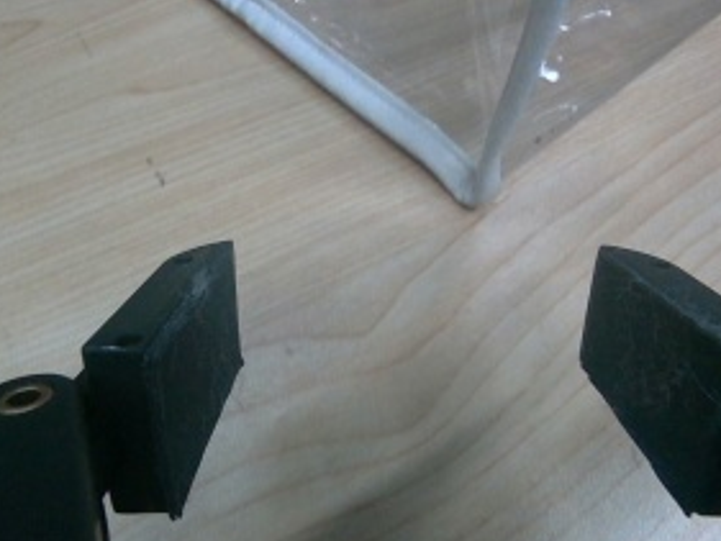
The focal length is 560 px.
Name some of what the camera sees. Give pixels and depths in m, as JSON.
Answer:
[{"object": "white piping", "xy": [383, 116], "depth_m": 0.165}]

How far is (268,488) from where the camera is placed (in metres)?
0.120

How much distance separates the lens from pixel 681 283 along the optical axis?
0.084 meters

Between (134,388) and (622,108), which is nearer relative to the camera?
(134,388)

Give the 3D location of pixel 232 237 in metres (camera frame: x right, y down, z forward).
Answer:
(-0.035, -0.009, 0.151)

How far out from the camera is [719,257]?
0.487 ft

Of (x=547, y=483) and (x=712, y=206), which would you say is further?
(x=712, y=206)

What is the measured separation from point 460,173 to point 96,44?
0.134 m

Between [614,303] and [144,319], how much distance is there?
2.88 inches

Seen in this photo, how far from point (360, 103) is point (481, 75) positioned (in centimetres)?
4.4

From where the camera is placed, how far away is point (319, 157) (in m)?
0.165

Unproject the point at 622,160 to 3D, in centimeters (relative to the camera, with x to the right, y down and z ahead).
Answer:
(7.8, -3.3, 16.5)

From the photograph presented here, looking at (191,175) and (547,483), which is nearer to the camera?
(547,483)

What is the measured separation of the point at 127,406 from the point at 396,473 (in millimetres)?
70

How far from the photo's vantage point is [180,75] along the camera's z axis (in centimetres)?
18.3

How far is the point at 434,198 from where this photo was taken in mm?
158

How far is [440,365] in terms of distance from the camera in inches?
5.27

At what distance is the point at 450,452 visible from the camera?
124 mm
